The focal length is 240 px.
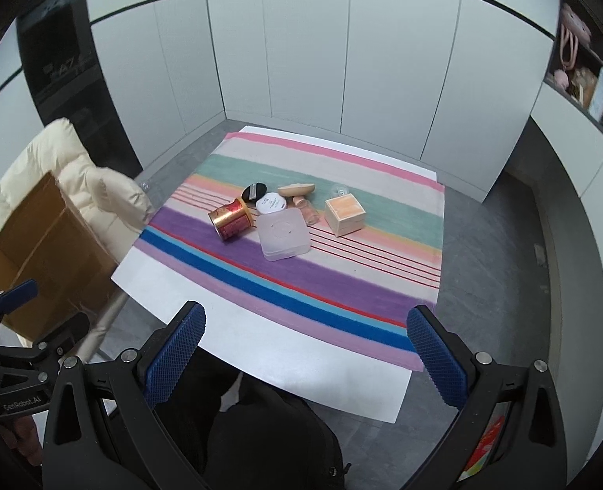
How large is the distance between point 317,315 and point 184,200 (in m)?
0.36

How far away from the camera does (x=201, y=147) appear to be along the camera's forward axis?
4.443 ft

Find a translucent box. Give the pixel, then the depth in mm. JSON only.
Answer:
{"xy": [285, 233], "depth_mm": 384}

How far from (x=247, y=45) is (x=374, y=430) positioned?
1.87 meters

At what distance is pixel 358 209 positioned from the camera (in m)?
0.39

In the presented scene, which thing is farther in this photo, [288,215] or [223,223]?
[288,215]

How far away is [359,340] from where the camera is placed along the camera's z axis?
0.31 meters

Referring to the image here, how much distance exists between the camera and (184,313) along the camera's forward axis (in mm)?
94

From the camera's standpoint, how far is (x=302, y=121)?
4.280ft

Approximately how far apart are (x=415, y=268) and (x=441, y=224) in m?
0.13

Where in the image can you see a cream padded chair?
[68,165]

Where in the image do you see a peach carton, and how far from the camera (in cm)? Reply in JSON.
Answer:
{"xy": [345, 214], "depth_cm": 38.0}

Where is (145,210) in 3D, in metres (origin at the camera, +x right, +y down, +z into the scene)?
(-0.340, -0.071, 0.444)

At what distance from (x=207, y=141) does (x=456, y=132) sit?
1.45m

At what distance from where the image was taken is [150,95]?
93.1cm

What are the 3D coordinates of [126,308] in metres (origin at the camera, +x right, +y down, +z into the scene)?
(-0.758, 0.283, 0.821)

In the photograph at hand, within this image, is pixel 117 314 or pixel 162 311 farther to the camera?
pixel 117 314

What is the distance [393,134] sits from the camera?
42.82 inches

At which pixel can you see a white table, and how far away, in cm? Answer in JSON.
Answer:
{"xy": [241, 333], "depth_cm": 32.2}

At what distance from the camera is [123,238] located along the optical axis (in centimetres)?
47.4

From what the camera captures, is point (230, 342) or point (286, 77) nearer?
point (230, 342)

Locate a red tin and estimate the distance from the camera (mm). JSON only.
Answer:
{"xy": [230, 218], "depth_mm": 375}

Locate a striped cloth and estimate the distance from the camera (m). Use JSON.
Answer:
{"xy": [343, 286], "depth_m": 0.359}
